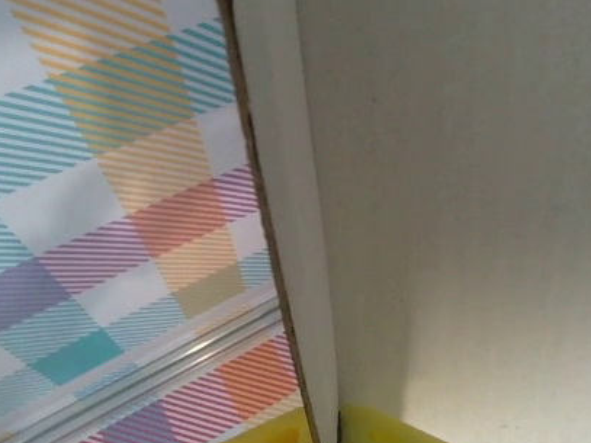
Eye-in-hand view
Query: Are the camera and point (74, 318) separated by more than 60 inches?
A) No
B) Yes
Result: A
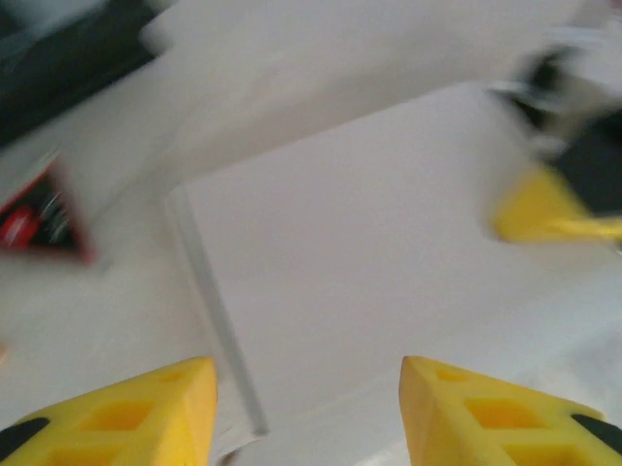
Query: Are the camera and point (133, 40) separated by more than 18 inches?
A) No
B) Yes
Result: A
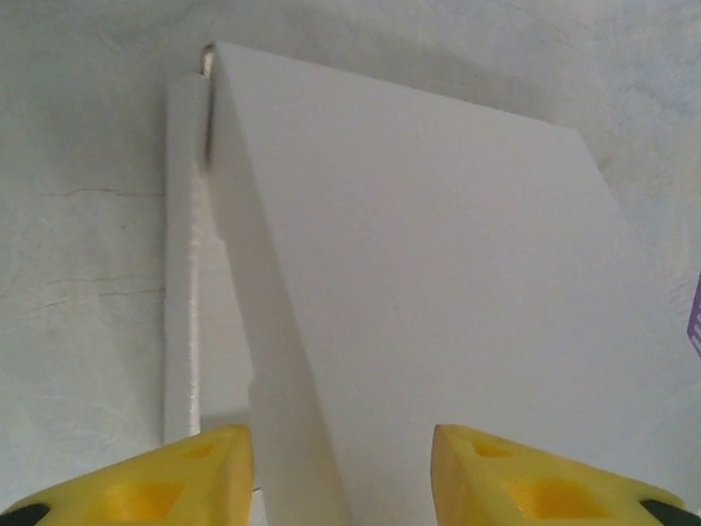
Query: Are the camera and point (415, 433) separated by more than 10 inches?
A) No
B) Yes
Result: A
